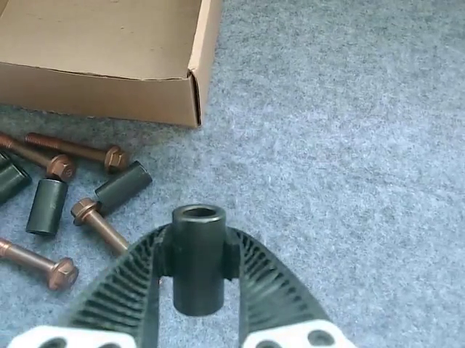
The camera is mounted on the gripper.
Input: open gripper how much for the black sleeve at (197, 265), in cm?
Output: 1.7 cm
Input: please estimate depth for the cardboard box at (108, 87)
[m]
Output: 0.200 m
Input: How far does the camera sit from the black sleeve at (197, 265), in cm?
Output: 10.8 cm
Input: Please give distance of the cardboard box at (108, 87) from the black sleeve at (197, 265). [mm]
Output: 140 mm
